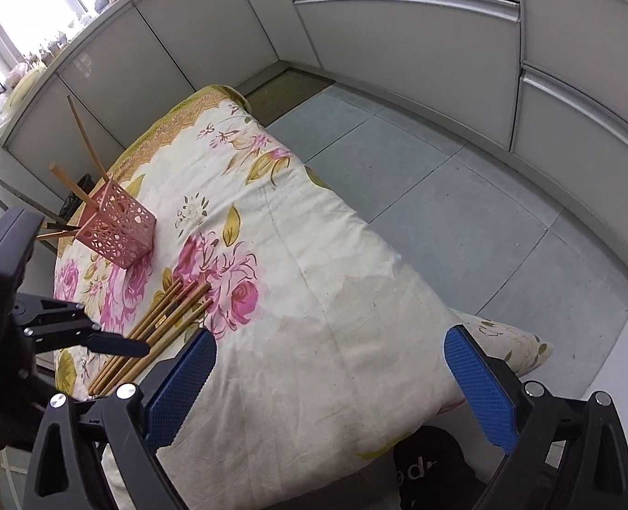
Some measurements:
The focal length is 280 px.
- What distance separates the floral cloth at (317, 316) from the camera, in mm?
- The camera is 210 mm from the floral cloth at (317, 316).
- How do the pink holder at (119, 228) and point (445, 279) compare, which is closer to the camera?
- The pink holder at (119, 228) is the nearer one.
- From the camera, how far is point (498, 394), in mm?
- Roughly 63 mm from the viewpoint.
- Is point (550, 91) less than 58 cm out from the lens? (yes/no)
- Yes
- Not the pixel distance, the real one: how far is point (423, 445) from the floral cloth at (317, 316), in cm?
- Roughly 33.1 cm in a straight line.
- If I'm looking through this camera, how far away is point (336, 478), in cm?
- That's 16.0 cm.
